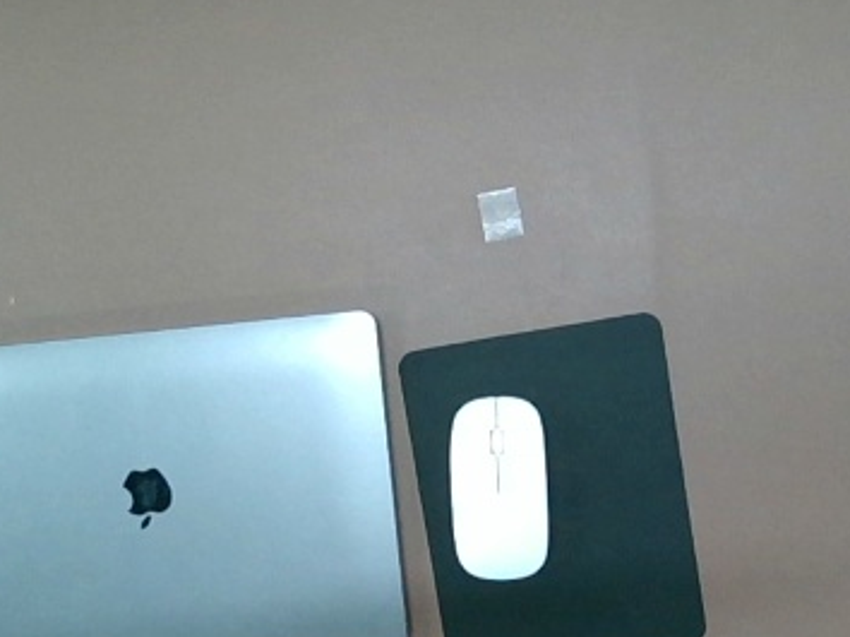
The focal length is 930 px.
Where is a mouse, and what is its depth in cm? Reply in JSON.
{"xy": [503, 489], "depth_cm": 56.8}
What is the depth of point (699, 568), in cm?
57.5
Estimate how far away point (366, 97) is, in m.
0.563
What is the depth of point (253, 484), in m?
0.576
